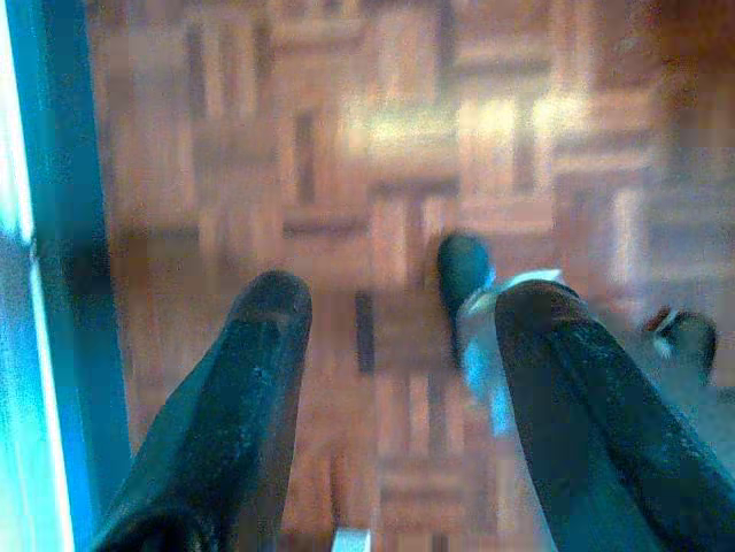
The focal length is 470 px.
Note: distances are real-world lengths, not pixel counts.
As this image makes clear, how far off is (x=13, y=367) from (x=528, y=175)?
0.66 meters

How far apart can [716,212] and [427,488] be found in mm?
528

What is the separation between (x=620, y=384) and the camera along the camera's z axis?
6.4cm

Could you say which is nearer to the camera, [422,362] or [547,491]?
[547,491]

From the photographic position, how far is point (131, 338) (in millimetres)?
670

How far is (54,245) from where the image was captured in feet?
1.88

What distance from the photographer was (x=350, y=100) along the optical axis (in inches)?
24.19

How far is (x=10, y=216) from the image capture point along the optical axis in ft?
1.74

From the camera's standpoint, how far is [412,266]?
2.070ft

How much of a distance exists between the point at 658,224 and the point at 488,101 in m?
0.27

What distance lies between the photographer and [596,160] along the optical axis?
1.957 feet

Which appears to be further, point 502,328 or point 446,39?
point 446,39

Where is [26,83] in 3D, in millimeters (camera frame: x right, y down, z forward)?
(-400, -222, 541)

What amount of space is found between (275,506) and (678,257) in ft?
2.20

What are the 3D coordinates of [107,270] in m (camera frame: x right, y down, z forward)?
(-0.362, -0.006, 0.640)

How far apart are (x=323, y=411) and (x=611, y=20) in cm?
63.5

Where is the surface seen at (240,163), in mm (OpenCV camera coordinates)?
(-178, -151, 636)

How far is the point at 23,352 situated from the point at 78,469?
0.584 ft

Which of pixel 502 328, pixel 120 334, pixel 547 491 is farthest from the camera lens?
pixel 120 334

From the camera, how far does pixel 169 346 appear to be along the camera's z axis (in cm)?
66.7

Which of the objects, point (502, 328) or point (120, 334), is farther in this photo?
point (120, 334)

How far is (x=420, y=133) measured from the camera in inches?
24.04

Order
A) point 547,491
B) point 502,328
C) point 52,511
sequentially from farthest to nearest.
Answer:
1. point 52,511
2. point 502,328
3. point 547,491
